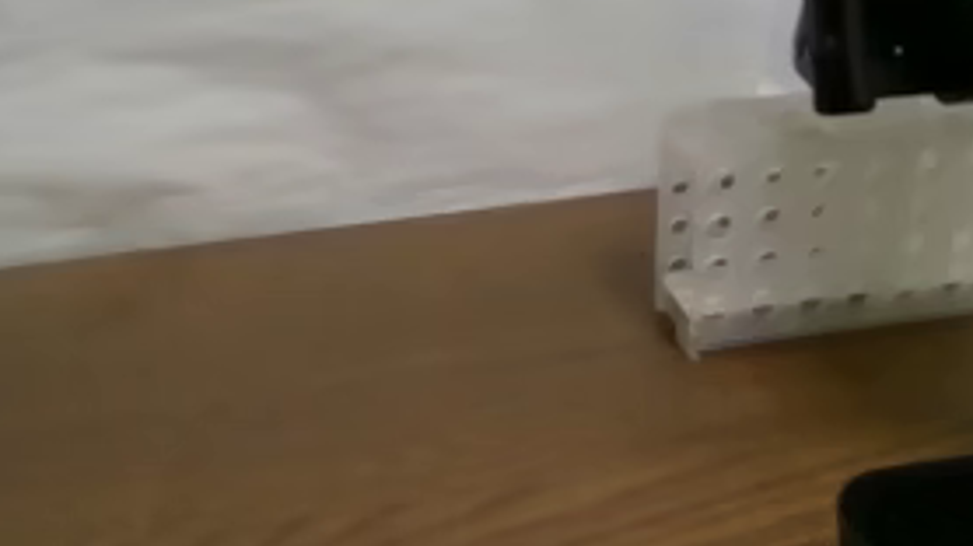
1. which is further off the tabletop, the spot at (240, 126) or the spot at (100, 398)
spot at (240, 126)
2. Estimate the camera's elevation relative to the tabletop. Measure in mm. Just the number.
253
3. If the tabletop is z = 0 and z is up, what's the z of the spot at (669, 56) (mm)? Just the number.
76
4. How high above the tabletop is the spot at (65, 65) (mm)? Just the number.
104
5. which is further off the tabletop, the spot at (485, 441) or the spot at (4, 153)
spot at (4, 153)
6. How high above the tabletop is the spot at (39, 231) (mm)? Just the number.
16
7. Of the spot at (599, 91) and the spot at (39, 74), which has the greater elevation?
spot at (39, 74)
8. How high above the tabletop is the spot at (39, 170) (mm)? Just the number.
51
